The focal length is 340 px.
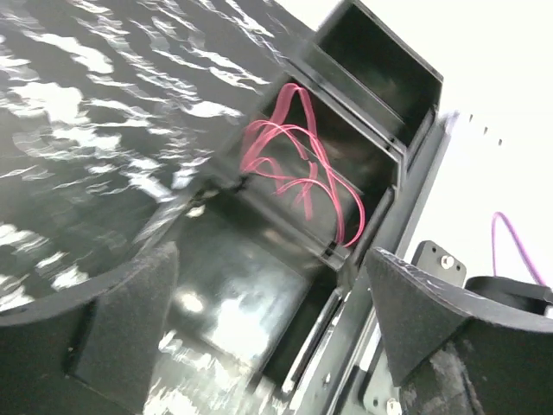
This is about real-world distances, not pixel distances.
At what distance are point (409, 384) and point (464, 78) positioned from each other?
45.7 centimetres

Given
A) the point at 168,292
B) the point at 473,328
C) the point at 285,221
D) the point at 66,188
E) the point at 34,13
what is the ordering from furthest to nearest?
the point at 34,13 > the point at 66,188 > the point at 285,221 > the point at 168,292 > the point at 473,328

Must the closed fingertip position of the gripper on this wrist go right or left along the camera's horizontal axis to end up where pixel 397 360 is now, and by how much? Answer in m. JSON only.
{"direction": "right", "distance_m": 0.043}

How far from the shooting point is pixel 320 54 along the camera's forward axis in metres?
0.416

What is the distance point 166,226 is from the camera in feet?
0.796

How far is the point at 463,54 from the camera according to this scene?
1.364 ft

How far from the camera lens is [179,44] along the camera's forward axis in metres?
0.360

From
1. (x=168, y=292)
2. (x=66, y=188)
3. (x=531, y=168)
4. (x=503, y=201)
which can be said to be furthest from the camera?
(x=531, y=168)

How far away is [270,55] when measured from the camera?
1.293ft

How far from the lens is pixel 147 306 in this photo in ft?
0.364

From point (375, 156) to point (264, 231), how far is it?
133 millimetres

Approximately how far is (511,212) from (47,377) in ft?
1.820

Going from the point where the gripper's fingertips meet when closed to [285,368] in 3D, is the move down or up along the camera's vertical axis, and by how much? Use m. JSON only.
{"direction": "down", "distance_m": 0.117}

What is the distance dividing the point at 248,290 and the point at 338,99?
0.201m

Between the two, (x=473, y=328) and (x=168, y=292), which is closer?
(x=473, y=328)

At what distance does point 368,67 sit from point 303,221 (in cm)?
23.8

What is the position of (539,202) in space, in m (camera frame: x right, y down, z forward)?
(0.388, -0.012, 0.494)

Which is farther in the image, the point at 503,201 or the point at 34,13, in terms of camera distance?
the point at 503,201

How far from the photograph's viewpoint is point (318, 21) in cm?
42.5

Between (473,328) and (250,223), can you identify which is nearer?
(473,328)

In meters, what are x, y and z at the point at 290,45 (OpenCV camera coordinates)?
(0.016, -0.201, 0.407)

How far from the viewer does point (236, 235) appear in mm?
336

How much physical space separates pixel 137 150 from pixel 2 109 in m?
0.116

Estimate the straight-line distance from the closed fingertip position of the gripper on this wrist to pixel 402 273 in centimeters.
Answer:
5.7

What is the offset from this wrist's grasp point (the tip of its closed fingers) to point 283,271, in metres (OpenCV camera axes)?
(0.008, 0.043, 0.196)

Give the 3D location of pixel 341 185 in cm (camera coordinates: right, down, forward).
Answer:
(7.4, -2.9, 38.9)

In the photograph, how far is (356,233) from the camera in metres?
0.361
